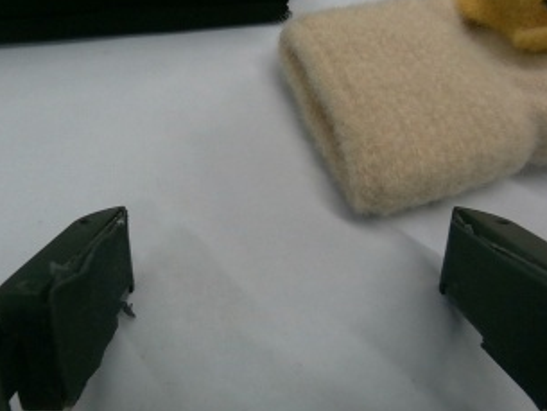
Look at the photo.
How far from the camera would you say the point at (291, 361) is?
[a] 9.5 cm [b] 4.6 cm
[a] 9.5 cm
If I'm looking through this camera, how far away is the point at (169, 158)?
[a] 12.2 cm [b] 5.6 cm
[a] 12.2 cm
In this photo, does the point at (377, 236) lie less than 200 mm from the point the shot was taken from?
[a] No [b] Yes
[b] Yes
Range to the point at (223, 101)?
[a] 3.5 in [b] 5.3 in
[b] 5.3 in
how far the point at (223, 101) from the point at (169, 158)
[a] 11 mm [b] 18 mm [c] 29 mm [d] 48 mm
[c] 29 mm
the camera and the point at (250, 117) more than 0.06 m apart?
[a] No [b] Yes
[b] Yes
